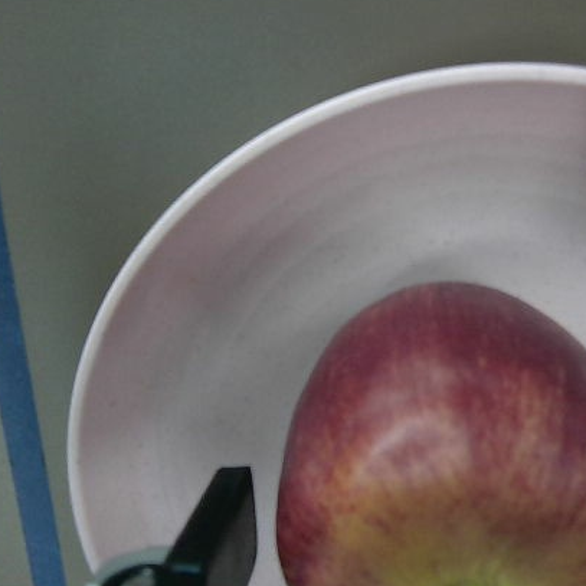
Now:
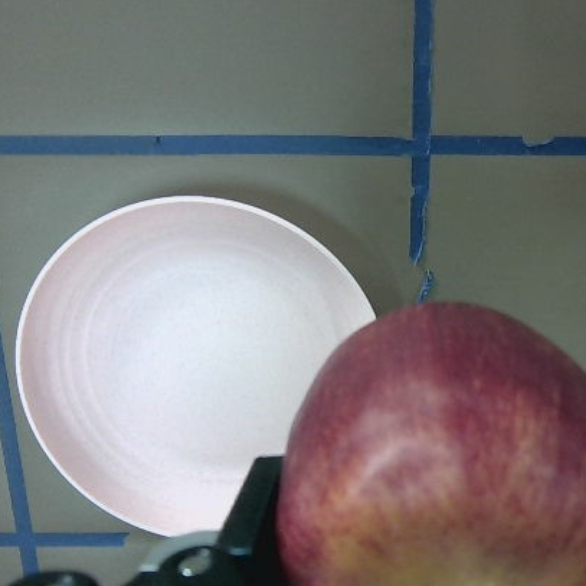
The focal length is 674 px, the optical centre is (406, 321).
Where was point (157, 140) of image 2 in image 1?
out of view
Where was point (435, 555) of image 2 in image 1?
moved
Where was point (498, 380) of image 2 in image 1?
moved
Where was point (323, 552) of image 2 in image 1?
moved
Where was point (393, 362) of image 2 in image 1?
moved
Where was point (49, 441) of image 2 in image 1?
out of view
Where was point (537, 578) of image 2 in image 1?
moved
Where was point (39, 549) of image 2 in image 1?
out of view
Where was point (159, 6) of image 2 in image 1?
out of view
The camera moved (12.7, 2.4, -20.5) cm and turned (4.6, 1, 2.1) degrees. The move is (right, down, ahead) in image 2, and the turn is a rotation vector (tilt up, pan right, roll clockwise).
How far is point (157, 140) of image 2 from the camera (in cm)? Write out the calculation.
Match in image 1: out of view, so can't triangulate
Depth: about 35.2 cm
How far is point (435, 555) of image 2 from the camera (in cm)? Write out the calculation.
Match in image 1: it moved, so can't triangulate
Depth: about 10.4 cm
